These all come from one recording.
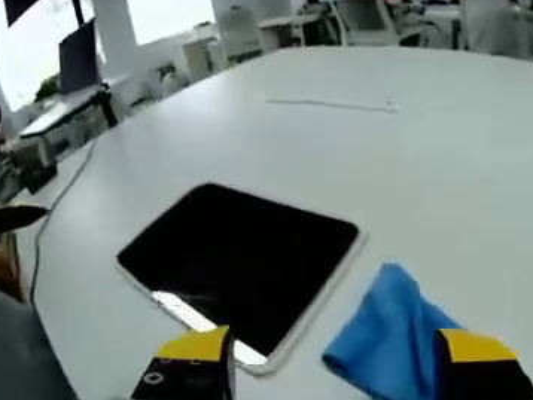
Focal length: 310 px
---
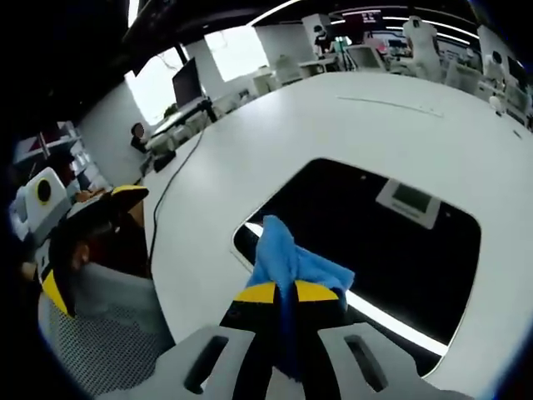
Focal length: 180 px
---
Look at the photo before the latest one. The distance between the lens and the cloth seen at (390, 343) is 16.2 cm.
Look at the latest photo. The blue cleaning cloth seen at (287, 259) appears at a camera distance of 12.1 cm.
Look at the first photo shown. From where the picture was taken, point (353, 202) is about 31.4 cm away.
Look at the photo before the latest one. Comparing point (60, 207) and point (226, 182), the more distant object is point (60, 207).
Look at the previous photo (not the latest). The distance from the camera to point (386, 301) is 18.8 cm.
